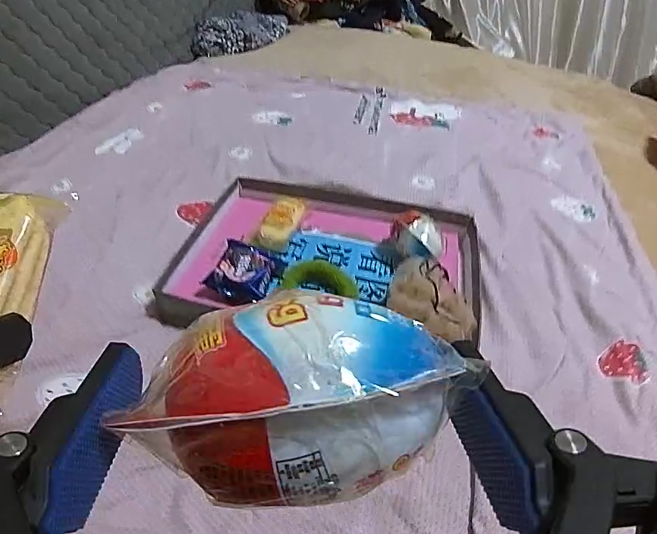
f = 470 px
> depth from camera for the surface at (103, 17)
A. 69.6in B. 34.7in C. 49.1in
B
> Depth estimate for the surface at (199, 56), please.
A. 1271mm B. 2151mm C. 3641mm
A
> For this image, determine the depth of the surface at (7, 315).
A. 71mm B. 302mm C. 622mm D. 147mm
D
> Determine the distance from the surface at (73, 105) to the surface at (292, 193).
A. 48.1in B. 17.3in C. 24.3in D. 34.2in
C
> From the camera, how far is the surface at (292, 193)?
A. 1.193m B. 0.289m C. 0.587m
C
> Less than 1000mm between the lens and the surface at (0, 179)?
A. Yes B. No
A
